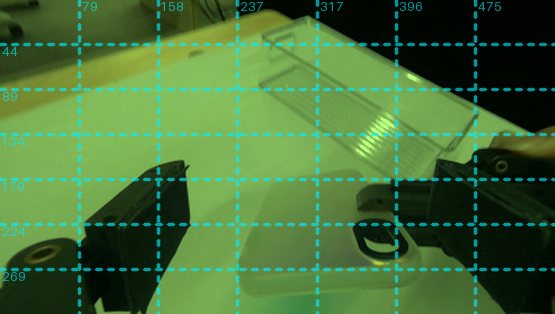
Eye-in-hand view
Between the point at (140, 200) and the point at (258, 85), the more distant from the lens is the point at (258, 85).
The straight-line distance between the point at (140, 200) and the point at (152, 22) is 194.6 centimetres.
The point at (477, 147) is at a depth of 38.0 centimetres.
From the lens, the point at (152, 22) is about 168.9 centimetres away.
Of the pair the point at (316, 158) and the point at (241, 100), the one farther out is the point at (241, 100).
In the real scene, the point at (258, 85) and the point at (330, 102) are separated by 10.6 centimetres, point to point.
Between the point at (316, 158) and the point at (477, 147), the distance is 23.2 centimetres.
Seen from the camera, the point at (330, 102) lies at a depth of 40.2 centimetres.
